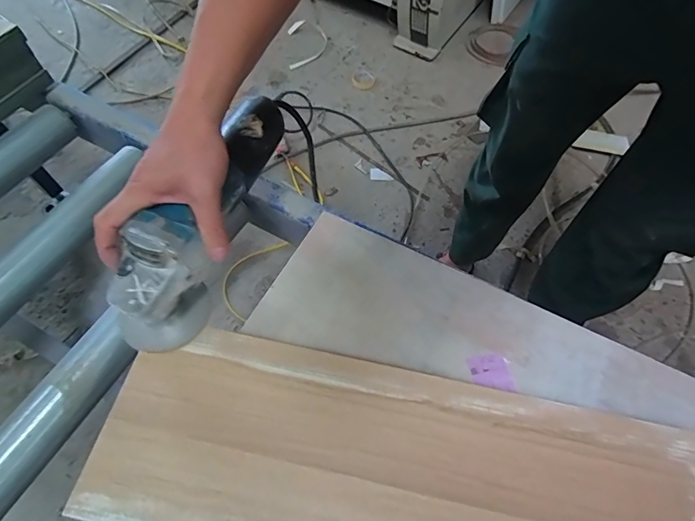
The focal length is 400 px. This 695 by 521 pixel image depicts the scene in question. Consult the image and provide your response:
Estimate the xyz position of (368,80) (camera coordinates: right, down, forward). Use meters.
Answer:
(0.079, -0.689, 1.544)

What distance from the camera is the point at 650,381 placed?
42.6cm

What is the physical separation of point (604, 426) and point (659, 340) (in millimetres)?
928

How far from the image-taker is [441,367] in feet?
1.347

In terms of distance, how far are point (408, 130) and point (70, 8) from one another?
5.004ft

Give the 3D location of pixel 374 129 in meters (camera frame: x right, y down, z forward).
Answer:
(0.096, -0.464, 1.428)

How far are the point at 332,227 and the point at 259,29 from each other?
0.736 feet

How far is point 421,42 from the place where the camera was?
1.600 metres

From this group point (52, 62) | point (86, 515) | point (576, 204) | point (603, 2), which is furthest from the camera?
point (52, 62)

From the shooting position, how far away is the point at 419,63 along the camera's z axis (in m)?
1.616

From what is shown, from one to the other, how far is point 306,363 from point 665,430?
0.347 m

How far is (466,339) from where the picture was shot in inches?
16.95

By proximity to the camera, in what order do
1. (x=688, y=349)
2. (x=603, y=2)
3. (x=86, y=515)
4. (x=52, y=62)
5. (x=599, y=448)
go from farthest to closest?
1. (x=52, y=62)
2. (x=688, y=349)
3. (x=603, y=2)
4. (x=599, y=448)
5. (x=86, y=515)

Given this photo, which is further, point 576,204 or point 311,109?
point 311,109

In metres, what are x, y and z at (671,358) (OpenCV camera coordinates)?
(0.848, 0.257, 1.064)

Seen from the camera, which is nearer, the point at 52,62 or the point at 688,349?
the point at 688,349

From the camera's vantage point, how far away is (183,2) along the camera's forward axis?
171.8 centimetres

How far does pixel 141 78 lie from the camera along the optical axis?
1.528 metres

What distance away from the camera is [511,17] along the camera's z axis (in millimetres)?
1830

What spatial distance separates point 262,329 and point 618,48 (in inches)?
21.59

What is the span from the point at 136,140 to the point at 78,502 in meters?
0.472

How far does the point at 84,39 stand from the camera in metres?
1.624
